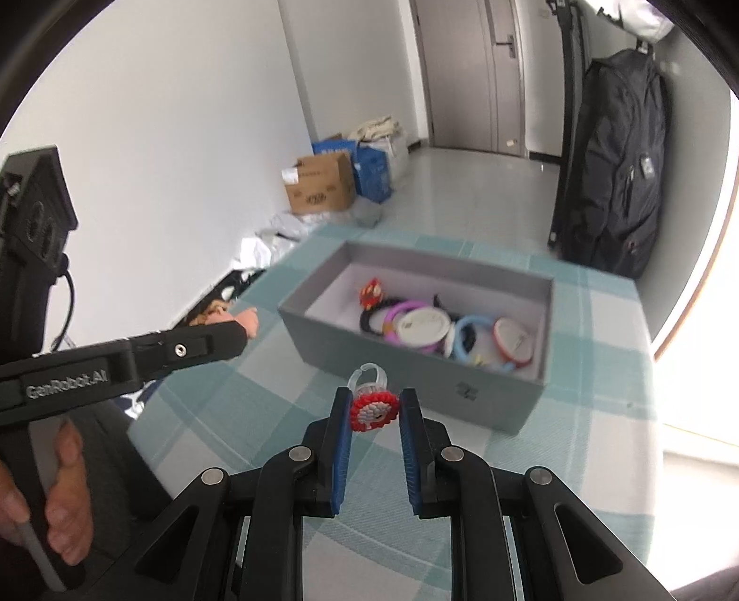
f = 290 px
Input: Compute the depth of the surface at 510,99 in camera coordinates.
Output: 66.9 in
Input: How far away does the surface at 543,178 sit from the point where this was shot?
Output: 63.3 in
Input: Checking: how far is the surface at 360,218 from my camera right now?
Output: 47.4 in
